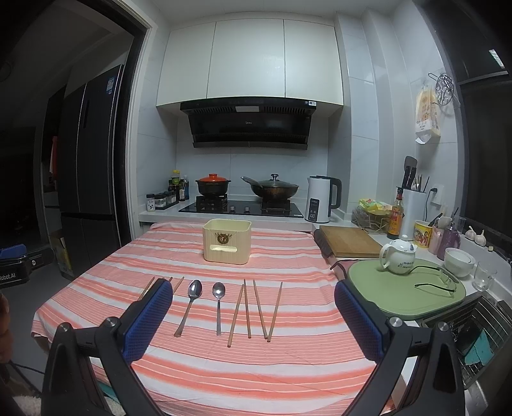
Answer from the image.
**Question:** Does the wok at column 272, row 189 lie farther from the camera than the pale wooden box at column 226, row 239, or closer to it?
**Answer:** Farther

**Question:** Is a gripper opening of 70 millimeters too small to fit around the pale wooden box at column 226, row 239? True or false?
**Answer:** True

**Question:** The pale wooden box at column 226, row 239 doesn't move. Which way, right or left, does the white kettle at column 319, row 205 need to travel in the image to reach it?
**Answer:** Left

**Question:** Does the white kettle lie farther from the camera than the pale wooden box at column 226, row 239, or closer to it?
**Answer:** Farther

